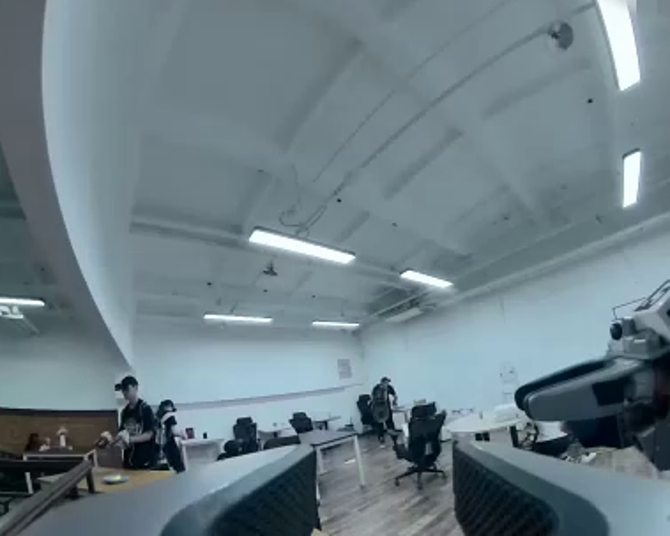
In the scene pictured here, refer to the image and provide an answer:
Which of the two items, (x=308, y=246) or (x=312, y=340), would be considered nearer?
(x=308, y=246)

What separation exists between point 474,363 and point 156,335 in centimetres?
692.7

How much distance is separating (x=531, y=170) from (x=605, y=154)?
130.0 centimetres

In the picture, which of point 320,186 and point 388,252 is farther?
point 388,252

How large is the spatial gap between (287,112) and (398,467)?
16.616 feet

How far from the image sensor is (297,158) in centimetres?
303.9

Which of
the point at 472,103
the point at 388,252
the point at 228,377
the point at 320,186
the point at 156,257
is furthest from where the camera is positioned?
the point at 228,377

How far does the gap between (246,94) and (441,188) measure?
105.74 inches

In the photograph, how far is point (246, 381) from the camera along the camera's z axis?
5961mm

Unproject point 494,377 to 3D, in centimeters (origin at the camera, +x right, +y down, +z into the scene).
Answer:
(321.1, 218.6, 447.3)

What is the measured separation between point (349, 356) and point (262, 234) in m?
5.468

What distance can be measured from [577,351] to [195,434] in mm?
7832

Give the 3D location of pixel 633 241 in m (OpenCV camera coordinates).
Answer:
(5.098, -0.772, 2.961)

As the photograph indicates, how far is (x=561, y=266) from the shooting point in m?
3.992

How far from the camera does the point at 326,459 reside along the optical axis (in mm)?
4737

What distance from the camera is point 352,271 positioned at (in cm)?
512.1

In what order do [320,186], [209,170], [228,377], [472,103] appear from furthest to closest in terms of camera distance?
[228,377] > [320,186] > [209,170] > [472,103]

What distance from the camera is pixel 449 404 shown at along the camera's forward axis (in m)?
5.069

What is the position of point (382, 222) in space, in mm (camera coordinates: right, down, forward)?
(738, -742, 4230)

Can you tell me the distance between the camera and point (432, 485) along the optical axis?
8.187ft

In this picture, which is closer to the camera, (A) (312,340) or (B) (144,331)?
(B) (144,331)

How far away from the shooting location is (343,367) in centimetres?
698.0

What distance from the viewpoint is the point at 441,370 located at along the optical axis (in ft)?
18.102
